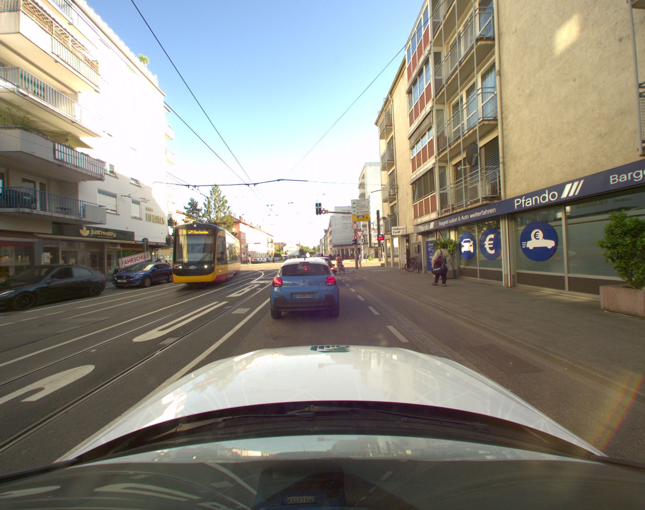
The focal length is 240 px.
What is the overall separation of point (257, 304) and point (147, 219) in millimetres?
19786

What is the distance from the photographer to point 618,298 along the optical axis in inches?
181

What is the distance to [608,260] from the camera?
4813mm

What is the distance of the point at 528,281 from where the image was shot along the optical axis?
7594 mm

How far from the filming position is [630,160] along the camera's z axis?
5.01m

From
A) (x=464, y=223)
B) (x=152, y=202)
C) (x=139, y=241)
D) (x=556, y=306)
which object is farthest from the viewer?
(x=152, y=202)

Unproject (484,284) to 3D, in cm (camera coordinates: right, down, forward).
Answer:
(586, 114, 895)

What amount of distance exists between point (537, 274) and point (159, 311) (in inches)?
450

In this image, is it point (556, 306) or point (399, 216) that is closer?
point (556, 306)

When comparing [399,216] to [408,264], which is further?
[399,216]

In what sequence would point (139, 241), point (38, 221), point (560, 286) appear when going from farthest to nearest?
point (139, 241)
point (38, 221)
point (560, 286)

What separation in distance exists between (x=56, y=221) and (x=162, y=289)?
7.56 metres

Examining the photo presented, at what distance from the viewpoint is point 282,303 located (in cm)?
558

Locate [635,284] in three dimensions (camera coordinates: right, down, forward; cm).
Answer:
(585, 58, 457)

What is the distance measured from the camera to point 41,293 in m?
9.63

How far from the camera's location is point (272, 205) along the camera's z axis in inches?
725

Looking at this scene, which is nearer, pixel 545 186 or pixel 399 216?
pixel 545 186

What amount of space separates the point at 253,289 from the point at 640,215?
1202 cm

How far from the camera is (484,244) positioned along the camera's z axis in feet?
31.3

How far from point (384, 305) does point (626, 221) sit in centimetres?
521

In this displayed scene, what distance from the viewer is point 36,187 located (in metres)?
14.1

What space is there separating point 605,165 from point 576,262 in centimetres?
233

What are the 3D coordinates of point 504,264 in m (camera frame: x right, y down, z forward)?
(6.13, 0.39, 8.35)
